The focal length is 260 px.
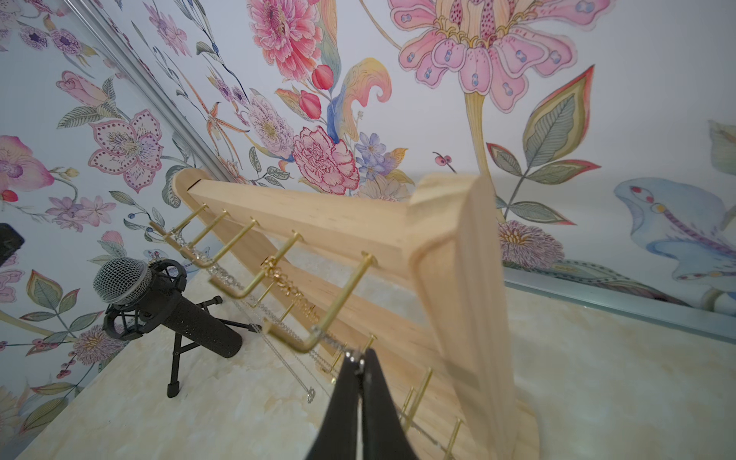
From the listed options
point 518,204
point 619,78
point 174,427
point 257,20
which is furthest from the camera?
point 174,427

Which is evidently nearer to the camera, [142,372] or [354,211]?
[354,211]

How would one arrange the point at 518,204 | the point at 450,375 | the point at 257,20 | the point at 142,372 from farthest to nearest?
the point at 142,372 > the point at 257,20 > the point at 518,204 > the point at 450,375

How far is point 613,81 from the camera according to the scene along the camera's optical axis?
0.578 feet

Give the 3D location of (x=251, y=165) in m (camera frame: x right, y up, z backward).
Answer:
(-0.256, 0.122, -0.610)

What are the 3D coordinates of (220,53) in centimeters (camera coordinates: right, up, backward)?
(-21.5, 24.1, -39.6)

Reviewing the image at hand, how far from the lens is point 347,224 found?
0.080 meters

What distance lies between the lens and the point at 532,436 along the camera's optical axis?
217mm

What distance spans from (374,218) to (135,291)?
1.147 ft

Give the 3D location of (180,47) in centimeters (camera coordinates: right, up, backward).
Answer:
(-31.3, 28.1, -44.8)

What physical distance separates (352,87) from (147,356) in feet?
2.110

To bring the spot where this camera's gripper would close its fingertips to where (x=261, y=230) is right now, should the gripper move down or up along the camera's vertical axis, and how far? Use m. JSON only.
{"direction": "up", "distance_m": 0.046}

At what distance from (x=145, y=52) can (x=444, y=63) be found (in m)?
0.635

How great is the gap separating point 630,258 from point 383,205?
0.317 m

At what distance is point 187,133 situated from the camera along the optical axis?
25.96 inches

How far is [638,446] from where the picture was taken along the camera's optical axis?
19.7 centimetres

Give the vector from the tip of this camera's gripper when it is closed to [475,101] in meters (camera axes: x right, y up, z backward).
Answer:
(0.104, 0.151, -0.138)

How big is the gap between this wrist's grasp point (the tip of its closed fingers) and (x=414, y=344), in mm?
51

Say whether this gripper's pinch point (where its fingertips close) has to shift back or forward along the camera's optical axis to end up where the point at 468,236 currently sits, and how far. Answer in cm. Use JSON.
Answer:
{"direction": "back", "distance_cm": 4.2}

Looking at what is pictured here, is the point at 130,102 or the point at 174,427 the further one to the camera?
the point at 130,102

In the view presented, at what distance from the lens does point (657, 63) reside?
0.526 ft

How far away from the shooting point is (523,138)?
0.759 ft

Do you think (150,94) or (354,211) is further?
(150,94)

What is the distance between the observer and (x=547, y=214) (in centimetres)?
26.9

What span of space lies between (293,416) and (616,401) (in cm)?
33.1

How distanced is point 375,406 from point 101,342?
84.4 centimetres

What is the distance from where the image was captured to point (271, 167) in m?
0.559
